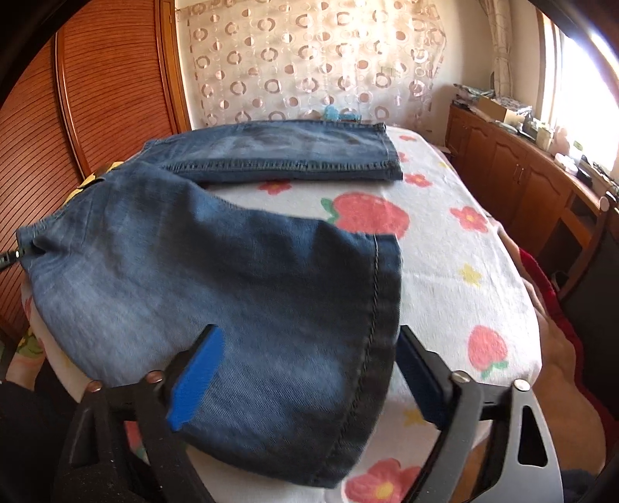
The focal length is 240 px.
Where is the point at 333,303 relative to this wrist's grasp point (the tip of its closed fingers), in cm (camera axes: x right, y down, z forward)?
(1.3, -1.6, 0.2)

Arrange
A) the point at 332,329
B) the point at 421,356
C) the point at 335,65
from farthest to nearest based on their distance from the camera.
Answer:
the point at 335,65 → the point at 332,329 → the point at 421,356

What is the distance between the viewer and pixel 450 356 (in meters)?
0.119

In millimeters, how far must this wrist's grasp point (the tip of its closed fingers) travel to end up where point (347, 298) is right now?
28

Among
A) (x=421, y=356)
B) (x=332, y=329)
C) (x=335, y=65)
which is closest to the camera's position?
(x=421, y=356)

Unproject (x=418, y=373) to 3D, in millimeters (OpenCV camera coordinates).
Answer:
(44, 43, 83)

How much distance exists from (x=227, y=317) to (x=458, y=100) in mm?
2290

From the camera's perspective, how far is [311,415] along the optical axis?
3.71 inches

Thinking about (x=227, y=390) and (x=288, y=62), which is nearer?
(x=227, y=390)

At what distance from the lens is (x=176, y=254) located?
0.156 metres

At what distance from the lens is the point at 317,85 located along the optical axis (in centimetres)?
160.1

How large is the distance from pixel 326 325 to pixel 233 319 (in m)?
0.051

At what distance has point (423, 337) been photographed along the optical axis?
0.128 meters

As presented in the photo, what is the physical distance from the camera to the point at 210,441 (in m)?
0.082

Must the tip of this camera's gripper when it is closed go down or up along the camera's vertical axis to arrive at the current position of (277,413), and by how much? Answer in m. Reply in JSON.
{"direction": "down", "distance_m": 0.030}

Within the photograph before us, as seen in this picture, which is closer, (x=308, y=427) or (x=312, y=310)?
(x=308, y=427)

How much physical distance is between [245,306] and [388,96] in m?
2.125

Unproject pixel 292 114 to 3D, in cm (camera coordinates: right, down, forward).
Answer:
(-13.0, -131.5, 180.0)

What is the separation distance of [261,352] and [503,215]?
1541 mm

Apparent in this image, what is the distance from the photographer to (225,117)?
6.099ft

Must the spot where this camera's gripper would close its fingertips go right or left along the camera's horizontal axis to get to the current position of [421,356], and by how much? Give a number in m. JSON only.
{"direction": "right", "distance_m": 0.045}

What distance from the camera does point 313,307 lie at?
0.132 m

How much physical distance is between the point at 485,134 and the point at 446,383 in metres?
1.798

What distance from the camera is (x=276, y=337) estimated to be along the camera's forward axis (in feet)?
0.398

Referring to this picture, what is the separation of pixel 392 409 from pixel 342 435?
3.2 cm

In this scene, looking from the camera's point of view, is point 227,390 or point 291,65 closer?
point 227,390

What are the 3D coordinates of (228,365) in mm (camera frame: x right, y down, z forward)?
(-39, 49, 110)
